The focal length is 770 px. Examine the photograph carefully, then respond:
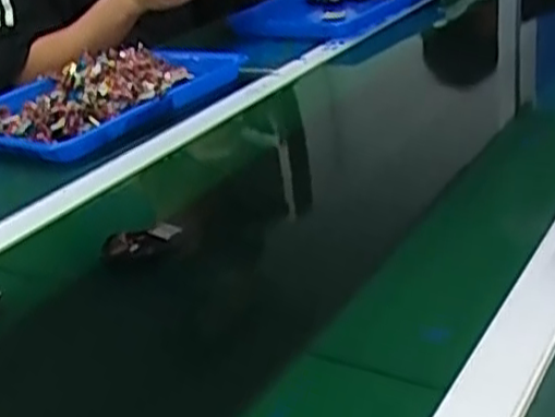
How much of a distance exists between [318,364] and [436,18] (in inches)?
39.76

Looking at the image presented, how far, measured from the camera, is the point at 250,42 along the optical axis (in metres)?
1.155

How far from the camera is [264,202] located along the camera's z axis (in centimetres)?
143.5

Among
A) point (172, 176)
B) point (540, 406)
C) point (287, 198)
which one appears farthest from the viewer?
point (287, 198)

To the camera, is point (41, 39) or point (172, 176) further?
point (172, 176)

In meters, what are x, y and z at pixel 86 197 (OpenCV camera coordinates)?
(-0.181, -0.011, 0.739)

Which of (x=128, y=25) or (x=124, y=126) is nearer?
(x=124, y=126)

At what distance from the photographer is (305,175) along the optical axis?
256.6cm

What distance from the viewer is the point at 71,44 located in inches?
44.29

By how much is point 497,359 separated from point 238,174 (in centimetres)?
92.2

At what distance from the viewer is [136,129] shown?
843 mm

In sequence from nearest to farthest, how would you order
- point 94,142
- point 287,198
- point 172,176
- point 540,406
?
point 540,406, point 94,142, point 172,176, point 287,198

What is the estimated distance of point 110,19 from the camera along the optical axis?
1.111 meters

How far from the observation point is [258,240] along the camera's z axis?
4.885 feet

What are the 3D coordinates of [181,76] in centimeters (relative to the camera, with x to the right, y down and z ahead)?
(-12.3, -16.8, 99.2)

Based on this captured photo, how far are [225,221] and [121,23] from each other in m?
0.436

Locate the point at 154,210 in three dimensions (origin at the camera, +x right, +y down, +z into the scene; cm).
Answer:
(-22.0, 0.3, 138.5)

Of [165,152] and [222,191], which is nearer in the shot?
[165,152]

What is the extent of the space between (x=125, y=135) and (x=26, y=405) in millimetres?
292

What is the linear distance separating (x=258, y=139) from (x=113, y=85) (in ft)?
1.216

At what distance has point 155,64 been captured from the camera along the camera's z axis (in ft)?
3.419

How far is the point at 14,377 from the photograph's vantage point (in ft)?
2.497

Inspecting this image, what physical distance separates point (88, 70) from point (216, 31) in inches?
11.18
